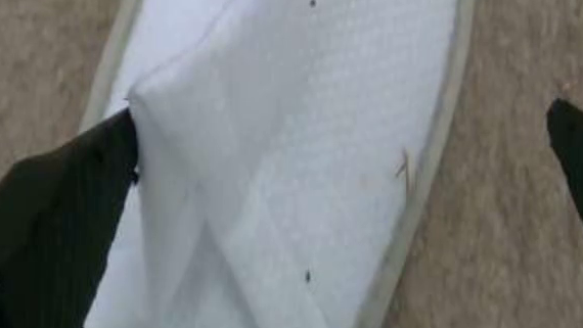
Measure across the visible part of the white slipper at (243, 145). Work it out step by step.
Actual span: about 10.6 cm
Opposite edges: (89, 105), (427, 194)
Apparent span = sqrt((427 - 89)^2 + (194 - 105)^2) = 350 px
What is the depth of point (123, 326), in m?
0.13
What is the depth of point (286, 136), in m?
0.14
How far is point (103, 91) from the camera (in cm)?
15.1
